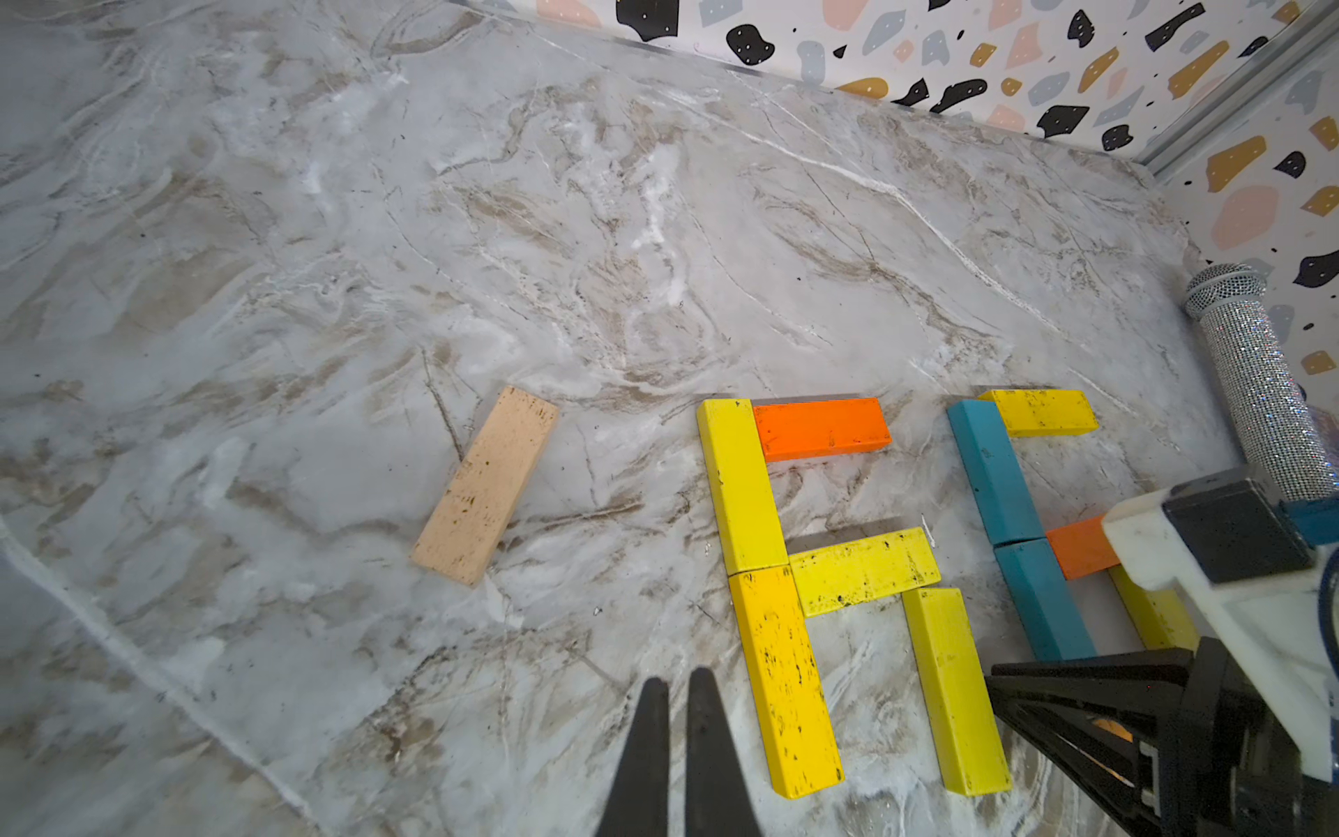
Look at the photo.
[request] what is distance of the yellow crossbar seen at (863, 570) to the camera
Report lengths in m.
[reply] It's about 0.249 m away.
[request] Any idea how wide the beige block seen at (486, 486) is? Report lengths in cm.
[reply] Close to 3.0 cm.
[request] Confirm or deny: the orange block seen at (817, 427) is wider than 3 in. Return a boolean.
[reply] false
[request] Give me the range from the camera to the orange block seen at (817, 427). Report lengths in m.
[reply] Estimated at 0.278 m.
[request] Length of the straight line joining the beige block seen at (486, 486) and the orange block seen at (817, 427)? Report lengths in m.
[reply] Close to 0.185 m.
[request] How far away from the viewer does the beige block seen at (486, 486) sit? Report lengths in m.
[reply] About 0.214 m.
